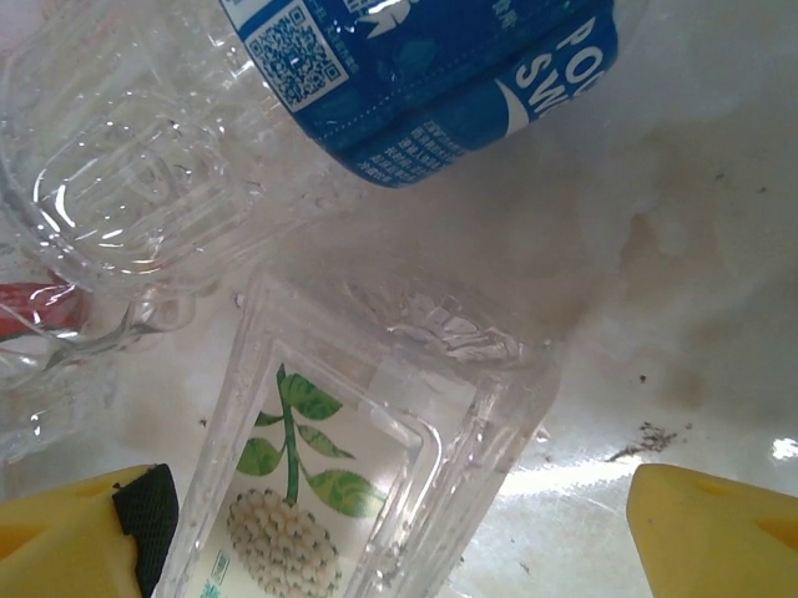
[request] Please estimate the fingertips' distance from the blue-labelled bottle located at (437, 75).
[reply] Distance from the claw tips to the blue-labelled bottle located at (437, 75) is estimated at 72 mm.
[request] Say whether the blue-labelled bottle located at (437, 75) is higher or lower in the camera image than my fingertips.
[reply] In the camera image, the blue-labelled bottle located at (437, 75) appears higher than the fingertips.
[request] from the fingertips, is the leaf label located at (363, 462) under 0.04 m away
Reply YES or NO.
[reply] YES
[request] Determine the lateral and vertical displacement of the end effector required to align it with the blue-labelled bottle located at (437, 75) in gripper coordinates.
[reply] The in-plane displacement from the gripper axis to the blue-labelled bottle located at (437, 75) amounts to 5 mm to the right and 72 mm up.
